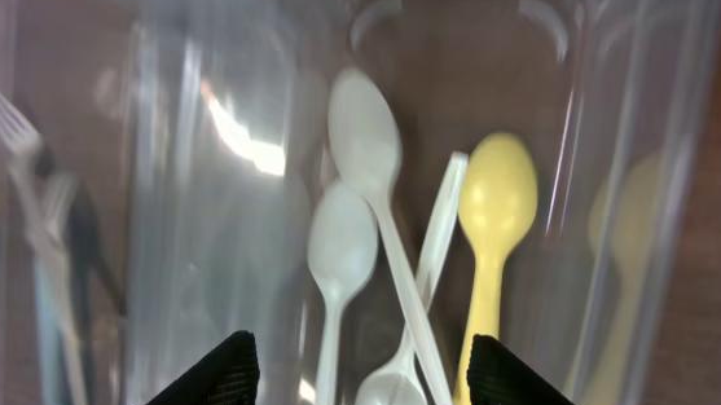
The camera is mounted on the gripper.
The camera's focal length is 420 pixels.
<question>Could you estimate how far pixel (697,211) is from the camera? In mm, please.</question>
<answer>175</answer>
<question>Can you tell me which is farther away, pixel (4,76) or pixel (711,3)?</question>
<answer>pixel (4,76)</answer>
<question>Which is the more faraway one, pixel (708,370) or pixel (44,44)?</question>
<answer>pixel (44,44)</answer>
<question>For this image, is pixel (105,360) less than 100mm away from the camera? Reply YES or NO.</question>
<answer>NO</answer>
